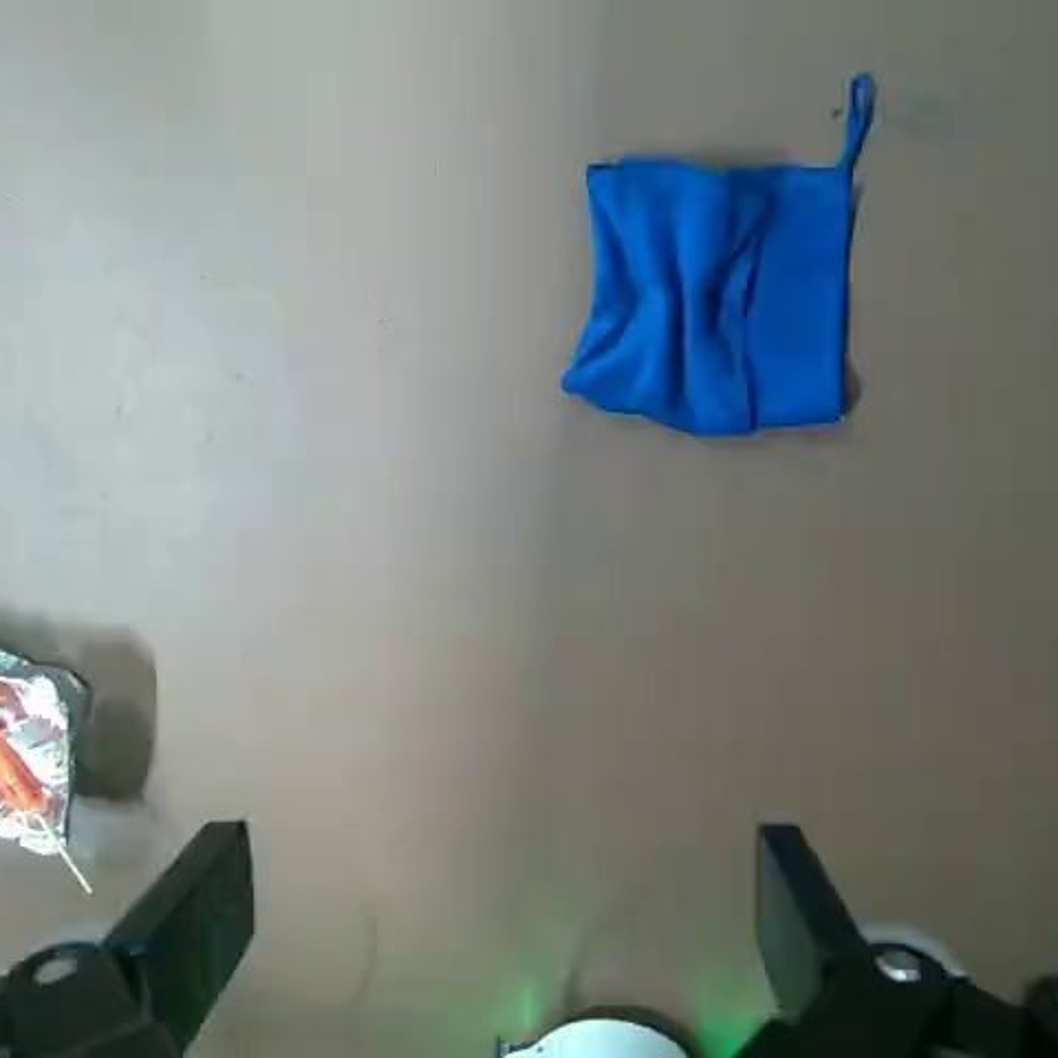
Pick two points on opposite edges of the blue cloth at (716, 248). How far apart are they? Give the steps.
Real span ~ 14.4 cm
Opposite edges: (594, 237), (846, 260)
Apparent span = sqrt((846 - 594)**2 + (260 - 237)**2) = 253 px
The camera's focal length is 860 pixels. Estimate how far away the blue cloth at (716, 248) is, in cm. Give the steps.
Distance = focal length * real span / apparent span = 860 * 14.4 / 253 = 48.9 cm
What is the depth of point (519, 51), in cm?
46.5
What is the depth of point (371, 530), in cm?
56.9
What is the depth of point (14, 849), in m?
0.699
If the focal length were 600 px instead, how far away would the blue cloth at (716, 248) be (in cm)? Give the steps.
Distance = focal length * real span / apparent span = 600 * 14.4 / 253 = 34.2 cm
